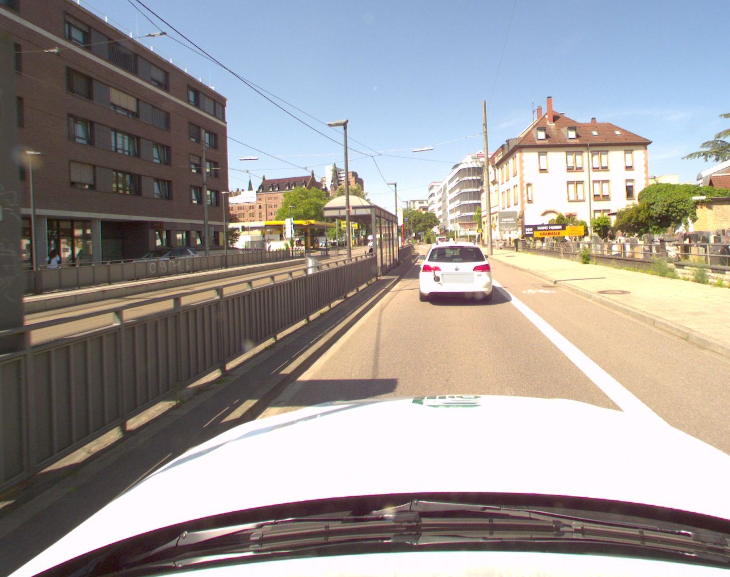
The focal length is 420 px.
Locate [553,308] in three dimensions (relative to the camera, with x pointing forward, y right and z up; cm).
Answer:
(847, 400, -44)

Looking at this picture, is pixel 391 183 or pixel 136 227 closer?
pixel 391 183

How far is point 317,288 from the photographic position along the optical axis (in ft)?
27.6

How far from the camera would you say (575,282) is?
11797 millimetres

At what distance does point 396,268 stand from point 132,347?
17273mm

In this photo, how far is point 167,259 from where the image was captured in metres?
25.2

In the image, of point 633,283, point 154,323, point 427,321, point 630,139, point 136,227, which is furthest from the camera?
point 630,139

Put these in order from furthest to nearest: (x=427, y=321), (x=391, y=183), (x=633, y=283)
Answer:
(x=391, y=183) > (x=633, y=283) > (x=427, y=321)

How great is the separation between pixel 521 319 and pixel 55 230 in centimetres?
3317

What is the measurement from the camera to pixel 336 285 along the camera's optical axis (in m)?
9.79

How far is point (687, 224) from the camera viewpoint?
26.9 m

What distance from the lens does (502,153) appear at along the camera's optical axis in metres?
52.8

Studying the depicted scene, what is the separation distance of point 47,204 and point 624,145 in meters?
50.7

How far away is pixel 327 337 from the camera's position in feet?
21.6

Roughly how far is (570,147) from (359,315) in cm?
4434

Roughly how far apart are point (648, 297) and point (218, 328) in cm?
851

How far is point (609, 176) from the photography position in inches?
1682

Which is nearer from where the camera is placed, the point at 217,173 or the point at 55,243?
the point at 55,243

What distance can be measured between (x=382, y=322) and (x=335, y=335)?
4.13 feet

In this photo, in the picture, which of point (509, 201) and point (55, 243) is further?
point (509, 201)

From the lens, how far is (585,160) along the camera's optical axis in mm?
42873

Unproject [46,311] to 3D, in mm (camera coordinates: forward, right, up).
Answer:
(14104, -8847, -507)

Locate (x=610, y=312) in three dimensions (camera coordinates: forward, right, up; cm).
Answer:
(775, 486, -50)
